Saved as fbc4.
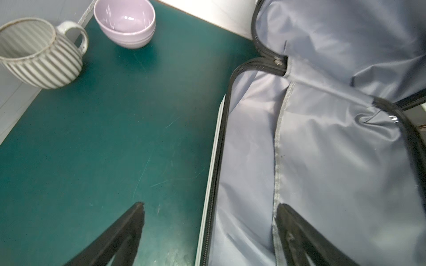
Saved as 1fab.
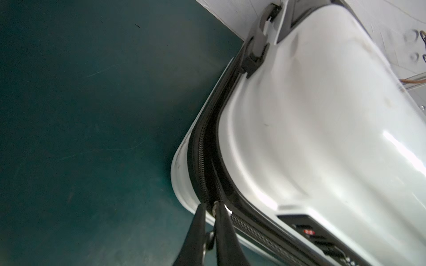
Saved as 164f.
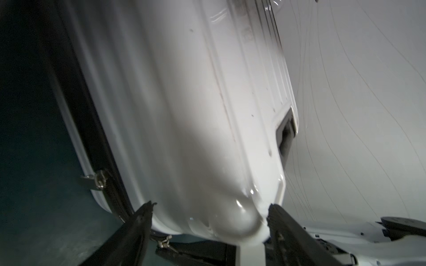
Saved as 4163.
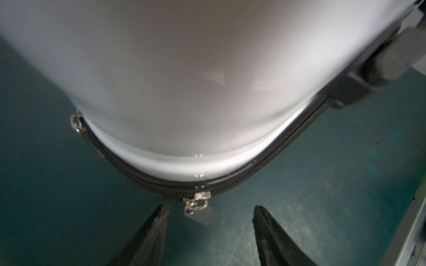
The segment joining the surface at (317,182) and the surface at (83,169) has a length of 31.2 cm.
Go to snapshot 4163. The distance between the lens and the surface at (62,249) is 15.3 cm.
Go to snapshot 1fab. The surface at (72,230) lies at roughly 15.9 cm from the camera.
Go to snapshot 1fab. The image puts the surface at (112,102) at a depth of 21.5 cm.
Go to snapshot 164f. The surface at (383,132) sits 51.7 cm from the camera.
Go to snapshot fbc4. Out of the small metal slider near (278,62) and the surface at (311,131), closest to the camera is the small metal slider near (278,62).
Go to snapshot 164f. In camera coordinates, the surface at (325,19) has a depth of 52.4 cm.
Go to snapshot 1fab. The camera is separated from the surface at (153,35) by 29.0 cm.
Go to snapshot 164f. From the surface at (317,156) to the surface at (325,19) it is 48.4 cm.
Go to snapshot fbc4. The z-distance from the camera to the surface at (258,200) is 30.4 cm.
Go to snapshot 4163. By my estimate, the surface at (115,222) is 16.7 cm from the camera.
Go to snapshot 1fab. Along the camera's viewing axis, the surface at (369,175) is 7.6 cm out.
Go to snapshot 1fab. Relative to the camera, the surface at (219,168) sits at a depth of 12.9 cm.
